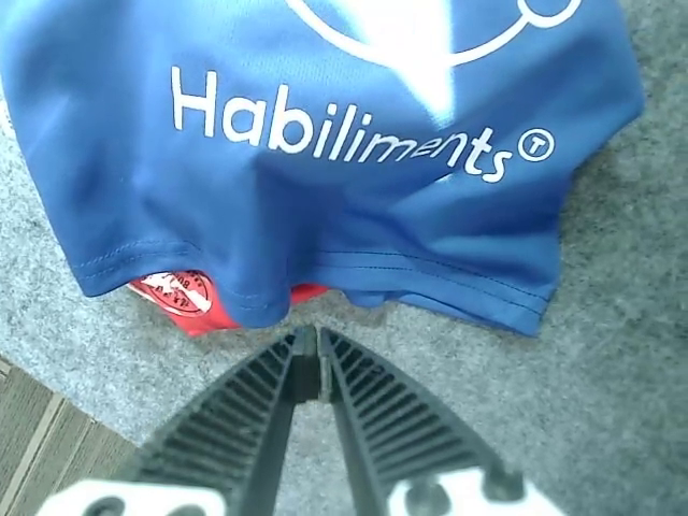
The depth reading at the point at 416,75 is 157 mm.
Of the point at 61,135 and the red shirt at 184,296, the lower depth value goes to the point at 61,135.
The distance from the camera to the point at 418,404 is 101 mm.
